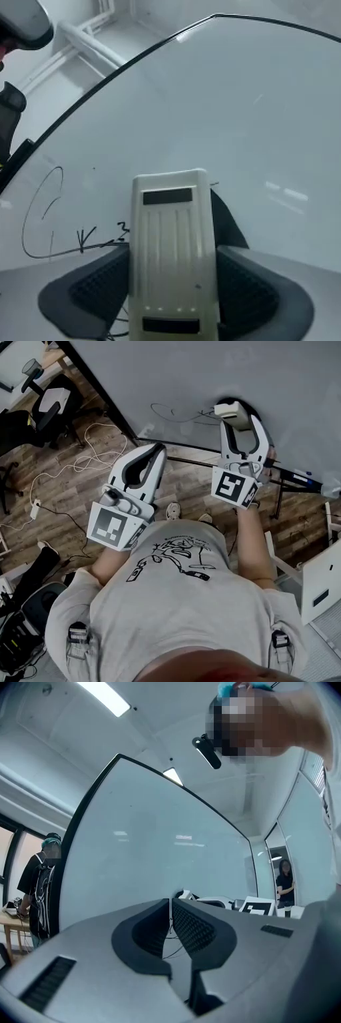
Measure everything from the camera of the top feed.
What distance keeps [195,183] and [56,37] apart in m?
3.232

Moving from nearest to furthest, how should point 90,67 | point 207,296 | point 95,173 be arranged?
1. point 207,296
2. point 95,173
3. point 90,67

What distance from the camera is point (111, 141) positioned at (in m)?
0.191

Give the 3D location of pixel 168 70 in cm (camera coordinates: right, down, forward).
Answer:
(-0.4, -16.5, 24.0)

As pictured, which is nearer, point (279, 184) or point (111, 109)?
point (279, 184)

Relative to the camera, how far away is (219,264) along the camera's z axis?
0.080 m

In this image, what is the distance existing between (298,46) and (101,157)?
0.366 m

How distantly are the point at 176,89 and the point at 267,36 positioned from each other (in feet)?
0.760

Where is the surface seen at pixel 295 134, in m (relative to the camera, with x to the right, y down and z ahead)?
(0.119, -0.035, 0.129)

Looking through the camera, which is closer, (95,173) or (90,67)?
(95,173)

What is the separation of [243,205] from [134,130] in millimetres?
144

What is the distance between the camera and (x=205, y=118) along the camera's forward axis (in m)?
0.168

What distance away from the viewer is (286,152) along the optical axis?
124 millimetres

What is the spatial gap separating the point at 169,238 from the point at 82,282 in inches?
2.09

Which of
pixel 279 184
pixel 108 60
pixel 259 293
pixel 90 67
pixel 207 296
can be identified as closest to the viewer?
pixel 259 293

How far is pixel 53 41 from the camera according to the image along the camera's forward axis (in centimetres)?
179.3

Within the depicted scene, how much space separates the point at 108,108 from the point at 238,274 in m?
0.255

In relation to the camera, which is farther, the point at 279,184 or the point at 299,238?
the point at 279,184

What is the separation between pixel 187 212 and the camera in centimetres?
9.5

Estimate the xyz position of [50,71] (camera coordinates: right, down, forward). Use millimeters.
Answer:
(-1803, -1496, 1886)

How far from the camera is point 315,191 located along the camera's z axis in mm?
102

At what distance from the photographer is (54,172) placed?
19.8cm

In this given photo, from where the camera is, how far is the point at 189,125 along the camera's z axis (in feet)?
0.552
